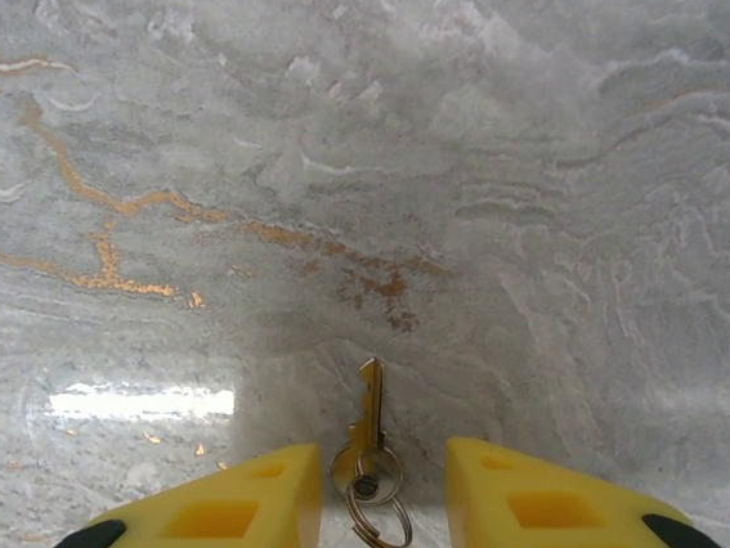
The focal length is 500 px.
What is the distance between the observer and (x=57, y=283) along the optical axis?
3.64 inches

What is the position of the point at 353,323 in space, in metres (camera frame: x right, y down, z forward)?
(-0.002, 0.009, 0.093)

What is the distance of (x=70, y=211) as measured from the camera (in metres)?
0.090

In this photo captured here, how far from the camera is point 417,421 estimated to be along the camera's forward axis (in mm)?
97

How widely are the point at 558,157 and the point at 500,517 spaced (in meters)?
0.058

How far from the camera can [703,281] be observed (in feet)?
0.294

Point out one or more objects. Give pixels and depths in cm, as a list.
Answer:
- key (370,416): 9.7 cm

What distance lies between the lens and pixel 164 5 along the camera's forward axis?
0.082 m

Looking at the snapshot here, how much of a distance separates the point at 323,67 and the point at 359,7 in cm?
1.1

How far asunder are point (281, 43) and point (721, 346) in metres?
0.097

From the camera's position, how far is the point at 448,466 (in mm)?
89

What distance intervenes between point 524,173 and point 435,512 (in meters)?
0.069

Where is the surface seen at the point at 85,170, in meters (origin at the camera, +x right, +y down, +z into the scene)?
(-0.048, -0.018, 0.088)

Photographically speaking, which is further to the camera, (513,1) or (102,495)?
(102,495)

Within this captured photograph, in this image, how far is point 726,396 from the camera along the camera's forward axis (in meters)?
0.095

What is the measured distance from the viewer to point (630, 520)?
62 mm
